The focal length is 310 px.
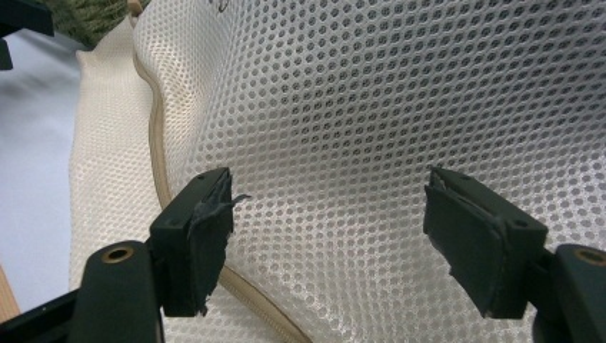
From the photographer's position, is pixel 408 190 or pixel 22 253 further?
pixel 22 253

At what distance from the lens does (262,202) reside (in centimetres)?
13.2

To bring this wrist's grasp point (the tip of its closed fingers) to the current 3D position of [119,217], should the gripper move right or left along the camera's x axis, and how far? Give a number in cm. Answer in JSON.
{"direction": "left", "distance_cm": 11.3}

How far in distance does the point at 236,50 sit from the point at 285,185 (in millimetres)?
58

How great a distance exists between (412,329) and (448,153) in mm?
63

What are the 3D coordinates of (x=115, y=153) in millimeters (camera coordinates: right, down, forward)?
(-128, -12, 211)

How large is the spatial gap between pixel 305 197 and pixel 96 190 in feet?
0.47

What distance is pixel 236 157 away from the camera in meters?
0.13

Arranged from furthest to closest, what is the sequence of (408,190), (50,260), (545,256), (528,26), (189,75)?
(189,75), (50,260), (408,190), (528,26), (545,256)

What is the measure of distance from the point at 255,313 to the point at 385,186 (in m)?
0.07

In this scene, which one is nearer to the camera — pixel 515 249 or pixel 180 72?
pixel 515 249

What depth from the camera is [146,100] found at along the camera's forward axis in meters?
0.24

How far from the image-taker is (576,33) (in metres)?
0.10

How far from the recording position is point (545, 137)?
108 millimetres

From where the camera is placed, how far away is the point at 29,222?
7.59 inches

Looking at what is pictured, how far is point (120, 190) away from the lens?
0.19 meters

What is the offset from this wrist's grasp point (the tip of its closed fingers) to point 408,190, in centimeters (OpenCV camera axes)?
(3.2, 0.1, 0.9)

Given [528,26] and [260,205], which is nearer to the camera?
[528,26]

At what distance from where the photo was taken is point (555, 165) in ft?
0.36

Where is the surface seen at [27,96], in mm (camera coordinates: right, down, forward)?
(-263, -71, 295)

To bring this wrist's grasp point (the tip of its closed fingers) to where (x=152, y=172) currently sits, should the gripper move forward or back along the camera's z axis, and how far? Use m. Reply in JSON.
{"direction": "forward", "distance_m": 0.079}

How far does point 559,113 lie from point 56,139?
0.31 m

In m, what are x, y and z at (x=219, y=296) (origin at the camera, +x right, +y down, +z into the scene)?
(-0.036, 0.054, 0.133)

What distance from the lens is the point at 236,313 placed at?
134 mm

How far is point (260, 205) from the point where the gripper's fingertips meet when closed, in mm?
34

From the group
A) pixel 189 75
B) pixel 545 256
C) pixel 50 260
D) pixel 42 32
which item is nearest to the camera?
pixel 545 256

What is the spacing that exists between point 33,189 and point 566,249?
0.28m
